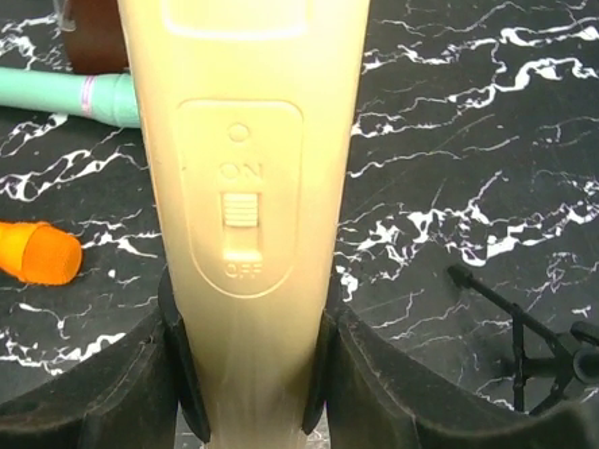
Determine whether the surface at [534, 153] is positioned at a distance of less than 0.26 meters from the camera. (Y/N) N
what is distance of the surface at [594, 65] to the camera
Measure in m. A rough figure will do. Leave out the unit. 0.52
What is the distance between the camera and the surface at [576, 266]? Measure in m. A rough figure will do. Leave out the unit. 0.46
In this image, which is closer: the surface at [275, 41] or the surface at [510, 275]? surface at [275, 41]
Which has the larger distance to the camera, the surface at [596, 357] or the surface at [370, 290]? surface at [370, 290]
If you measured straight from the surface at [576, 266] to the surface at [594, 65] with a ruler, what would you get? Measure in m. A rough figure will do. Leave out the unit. 0.20
